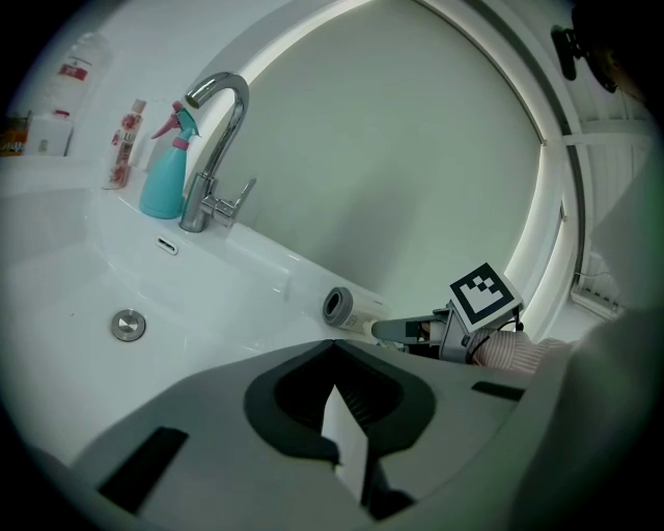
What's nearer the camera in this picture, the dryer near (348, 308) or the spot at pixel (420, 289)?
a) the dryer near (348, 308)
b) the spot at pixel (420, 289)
a) the dryer near (348, 308)
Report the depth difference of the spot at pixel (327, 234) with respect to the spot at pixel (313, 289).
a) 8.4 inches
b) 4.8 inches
b) 4.8 inches
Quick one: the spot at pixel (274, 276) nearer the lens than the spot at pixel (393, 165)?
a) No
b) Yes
b) Yes
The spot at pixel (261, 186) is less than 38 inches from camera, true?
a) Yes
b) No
a) Yes
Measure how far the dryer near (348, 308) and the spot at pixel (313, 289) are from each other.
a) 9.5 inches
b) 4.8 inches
b) 4.8 inches
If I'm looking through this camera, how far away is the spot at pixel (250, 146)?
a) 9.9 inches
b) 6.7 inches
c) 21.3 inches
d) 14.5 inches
d) 14.5 inches
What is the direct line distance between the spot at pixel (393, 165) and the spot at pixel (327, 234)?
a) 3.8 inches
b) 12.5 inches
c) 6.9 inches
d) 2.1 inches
b) 12.5 inches
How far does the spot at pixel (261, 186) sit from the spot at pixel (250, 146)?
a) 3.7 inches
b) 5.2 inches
b) 5.2 inches
